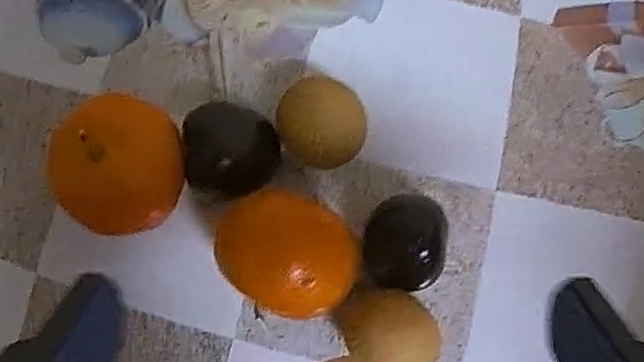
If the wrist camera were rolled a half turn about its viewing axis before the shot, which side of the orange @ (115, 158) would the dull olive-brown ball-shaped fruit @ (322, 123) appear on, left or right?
left
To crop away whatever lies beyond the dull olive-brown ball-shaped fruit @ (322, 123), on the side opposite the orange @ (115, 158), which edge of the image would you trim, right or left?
right
